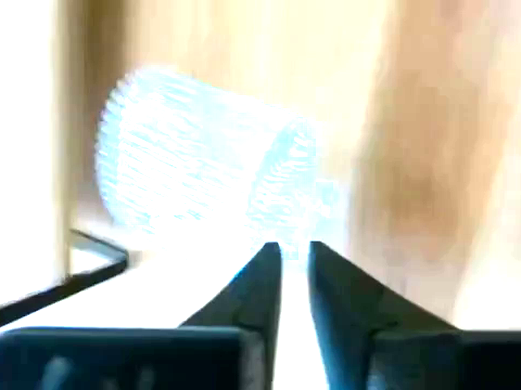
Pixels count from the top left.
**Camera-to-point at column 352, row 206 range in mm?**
133 millimetres

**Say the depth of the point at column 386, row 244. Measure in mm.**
129 millimetres

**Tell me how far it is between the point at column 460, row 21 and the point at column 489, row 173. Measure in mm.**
49 millimetres

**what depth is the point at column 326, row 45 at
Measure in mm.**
129 millimetres

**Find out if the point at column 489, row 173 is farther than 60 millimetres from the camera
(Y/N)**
Y

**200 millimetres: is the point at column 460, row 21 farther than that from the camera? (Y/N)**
N

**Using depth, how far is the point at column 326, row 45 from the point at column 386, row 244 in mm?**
77 millimetres

